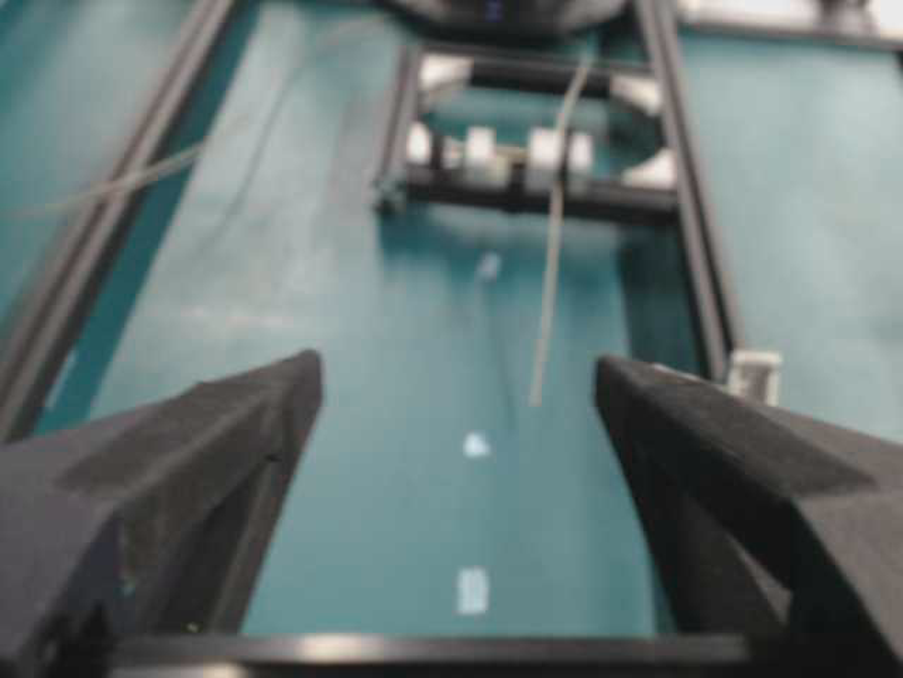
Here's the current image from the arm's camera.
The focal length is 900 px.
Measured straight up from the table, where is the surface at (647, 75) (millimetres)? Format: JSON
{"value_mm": 35}
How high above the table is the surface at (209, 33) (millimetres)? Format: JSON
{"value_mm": 25}
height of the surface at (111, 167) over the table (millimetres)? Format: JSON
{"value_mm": 30}
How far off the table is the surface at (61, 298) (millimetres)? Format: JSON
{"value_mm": 29}
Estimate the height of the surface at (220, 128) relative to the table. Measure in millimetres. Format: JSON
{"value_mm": 0}
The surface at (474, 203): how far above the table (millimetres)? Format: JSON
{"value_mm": 17}
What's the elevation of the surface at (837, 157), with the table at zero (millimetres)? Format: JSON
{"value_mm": 0}
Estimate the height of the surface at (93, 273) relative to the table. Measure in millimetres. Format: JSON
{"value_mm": 26}
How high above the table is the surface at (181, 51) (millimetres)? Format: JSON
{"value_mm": 30}
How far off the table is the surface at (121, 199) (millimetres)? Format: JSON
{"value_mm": 30}
